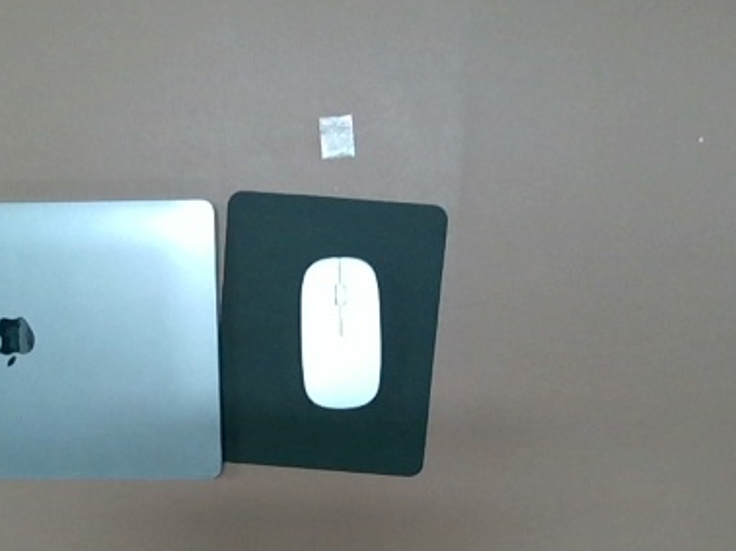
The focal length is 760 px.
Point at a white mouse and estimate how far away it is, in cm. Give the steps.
Position in the image: (339, 300)
Endpoints: (340, 257), (340, 407)
Span in pixels = 407 - 257 = 150 px
True span: about 11.4 cm
Depth = focal length * true span / span in pixels = 760 * 11.4 / 150 = 57.8 cm
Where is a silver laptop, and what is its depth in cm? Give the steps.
Position in the image: (6, 339)
Endpoints: (15, 205), (19, 475)
Span in pixels = sqrt((19 - 15)^2 + (475 - 205)^2) = 270 px
True span: about 20.7 cm
Depth = focal length * true span / span in pixels = 760 * 20.7 / 270 = 58.3 cm
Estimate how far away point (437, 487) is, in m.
0.588
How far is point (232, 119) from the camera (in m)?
0.553
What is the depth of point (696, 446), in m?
0.579
